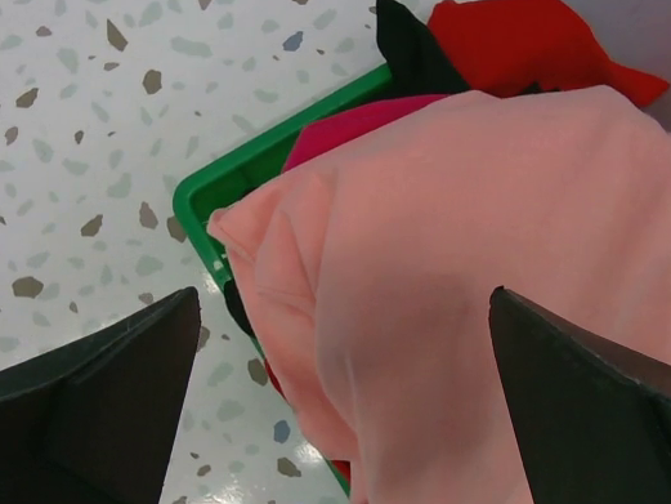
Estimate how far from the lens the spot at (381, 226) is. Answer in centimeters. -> Maybe 17.9 cm.
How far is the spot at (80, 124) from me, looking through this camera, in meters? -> Around 0.374 m.
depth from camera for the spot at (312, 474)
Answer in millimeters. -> Approximately 365 mm.
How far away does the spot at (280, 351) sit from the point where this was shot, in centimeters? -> The spot at (280, 351) sits about 23.2 cm away.
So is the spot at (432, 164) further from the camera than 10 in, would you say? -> No
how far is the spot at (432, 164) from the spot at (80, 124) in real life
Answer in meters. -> About 0.302 m apart.
